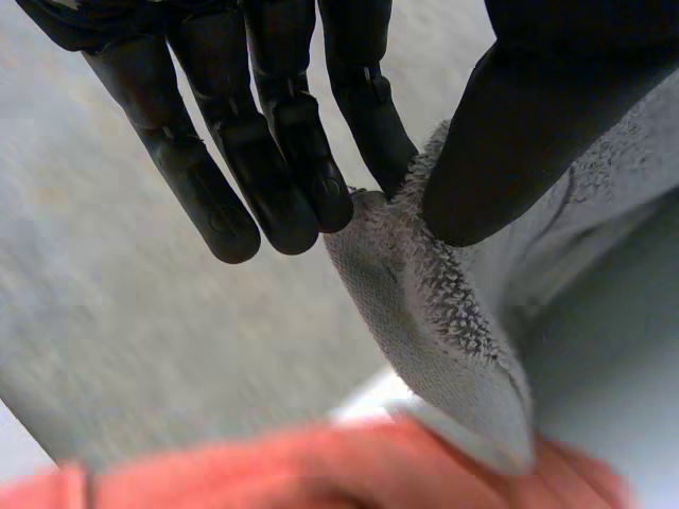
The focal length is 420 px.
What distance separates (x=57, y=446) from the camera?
0.472 meters

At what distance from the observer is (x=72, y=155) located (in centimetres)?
47.2

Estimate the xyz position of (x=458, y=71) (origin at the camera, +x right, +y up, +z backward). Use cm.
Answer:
(16.2, 25.6, -56.9)

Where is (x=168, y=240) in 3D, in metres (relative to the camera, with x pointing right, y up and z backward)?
(-0.204, 0.021, -0.493)

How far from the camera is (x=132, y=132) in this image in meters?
0.482

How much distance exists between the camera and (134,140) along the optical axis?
483mm

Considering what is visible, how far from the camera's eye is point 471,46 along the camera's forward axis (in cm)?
57.2

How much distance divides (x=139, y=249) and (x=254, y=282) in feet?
0.453

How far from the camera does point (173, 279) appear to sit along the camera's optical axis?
1.621ft

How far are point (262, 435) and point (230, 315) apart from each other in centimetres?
15.4

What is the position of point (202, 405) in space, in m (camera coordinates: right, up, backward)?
(-0.167, -0.178, -0.501)

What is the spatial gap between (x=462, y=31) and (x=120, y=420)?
664 mm

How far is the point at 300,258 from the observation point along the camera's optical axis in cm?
52.5

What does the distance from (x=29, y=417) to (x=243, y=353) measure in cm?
24.5

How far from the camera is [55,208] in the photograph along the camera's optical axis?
1.539 feet

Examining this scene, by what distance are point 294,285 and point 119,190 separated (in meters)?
0.233

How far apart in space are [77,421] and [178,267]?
0.209 meters

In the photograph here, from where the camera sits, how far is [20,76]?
18.13 inches
